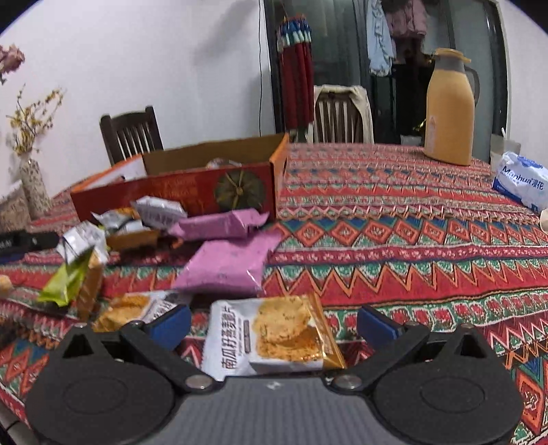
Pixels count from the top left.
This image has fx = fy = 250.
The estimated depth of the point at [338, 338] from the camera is 151 millimetres.
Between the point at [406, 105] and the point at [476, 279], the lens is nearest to the point at [476, 279].
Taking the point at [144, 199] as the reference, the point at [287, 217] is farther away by 59 millimetres.
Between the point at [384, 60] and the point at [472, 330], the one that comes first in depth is the point at [472, 330].
